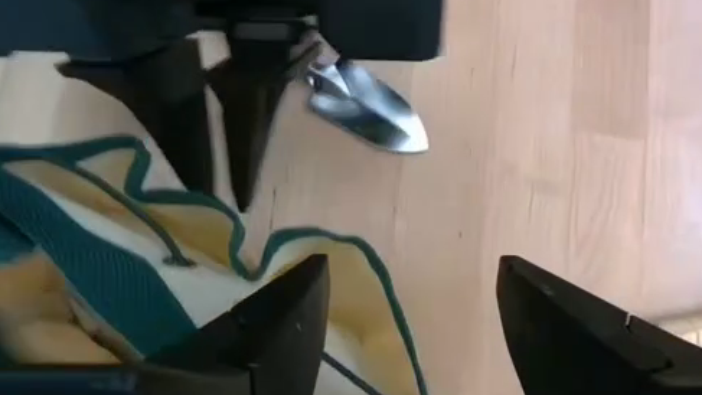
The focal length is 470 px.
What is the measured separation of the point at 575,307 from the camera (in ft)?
0.25

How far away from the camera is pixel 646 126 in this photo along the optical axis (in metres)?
0.27

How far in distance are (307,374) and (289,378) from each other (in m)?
0.01

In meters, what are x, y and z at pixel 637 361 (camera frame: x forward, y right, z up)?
(0.059, 0.037, -0.021)

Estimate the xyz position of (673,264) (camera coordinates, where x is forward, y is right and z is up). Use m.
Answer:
(0.255, 0.183, -0.038)

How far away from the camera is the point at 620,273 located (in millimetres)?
254

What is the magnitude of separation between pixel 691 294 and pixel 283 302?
270 millimetres

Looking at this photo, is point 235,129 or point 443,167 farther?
point 443,167

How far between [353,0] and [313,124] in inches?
4.63

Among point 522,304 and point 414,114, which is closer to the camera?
point 522,304

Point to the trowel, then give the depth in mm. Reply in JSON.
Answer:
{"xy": [368, 107], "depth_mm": 260}

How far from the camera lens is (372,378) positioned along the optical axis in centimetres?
23.5

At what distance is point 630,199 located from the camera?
0.851 ft

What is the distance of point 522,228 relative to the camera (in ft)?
0.84

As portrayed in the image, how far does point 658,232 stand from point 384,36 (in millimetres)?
210

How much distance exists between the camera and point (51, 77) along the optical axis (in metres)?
0.26

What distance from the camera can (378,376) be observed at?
235mm

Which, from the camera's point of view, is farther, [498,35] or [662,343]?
[498,35]
